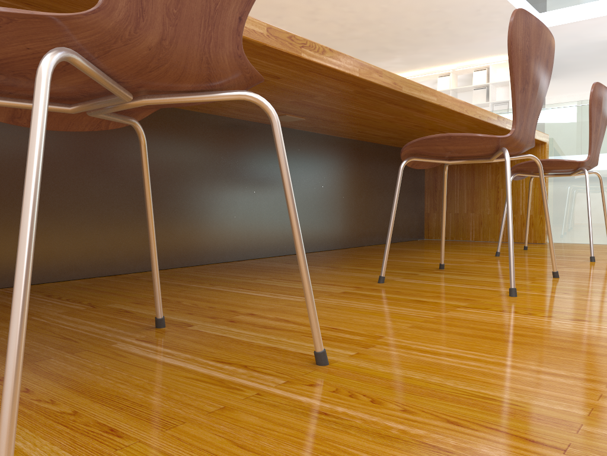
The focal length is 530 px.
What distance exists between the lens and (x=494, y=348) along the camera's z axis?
79 cm

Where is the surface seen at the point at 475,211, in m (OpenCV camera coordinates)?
(1.04, -0.10, 3.16)

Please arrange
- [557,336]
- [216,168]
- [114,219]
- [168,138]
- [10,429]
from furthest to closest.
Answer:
[216,168] > [168,138] > [114,219] > [557,336] > [10,429]

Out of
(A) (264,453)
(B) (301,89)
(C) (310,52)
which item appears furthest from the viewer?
(B) (301,89)

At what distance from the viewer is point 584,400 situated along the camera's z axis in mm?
582

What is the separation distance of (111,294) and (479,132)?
73.4 inches

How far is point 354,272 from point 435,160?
449 millimetres

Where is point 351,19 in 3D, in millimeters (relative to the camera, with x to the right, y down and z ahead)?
(692, -2986, 7533)

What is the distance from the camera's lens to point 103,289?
4.53 feet

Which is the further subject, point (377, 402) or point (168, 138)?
point (168, 138)

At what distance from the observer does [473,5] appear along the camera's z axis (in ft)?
22.8

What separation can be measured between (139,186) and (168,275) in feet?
1.04

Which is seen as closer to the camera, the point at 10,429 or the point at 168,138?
the point at 10,429

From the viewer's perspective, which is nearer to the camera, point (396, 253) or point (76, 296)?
point (76, 296)

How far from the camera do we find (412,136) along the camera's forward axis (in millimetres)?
2597

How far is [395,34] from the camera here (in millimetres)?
8018

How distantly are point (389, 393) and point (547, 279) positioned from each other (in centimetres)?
111

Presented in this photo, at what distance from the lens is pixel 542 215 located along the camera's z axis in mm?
2927

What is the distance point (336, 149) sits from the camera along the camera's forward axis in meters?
2.59

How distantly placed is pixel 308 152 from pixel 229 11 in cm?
181

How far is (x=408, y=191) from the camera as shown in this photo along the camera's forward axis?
319 centimetres

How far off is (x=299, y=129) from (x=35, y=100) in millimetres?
1955

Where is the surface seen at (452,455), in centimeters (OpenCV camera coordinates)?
(13, 20, 46)
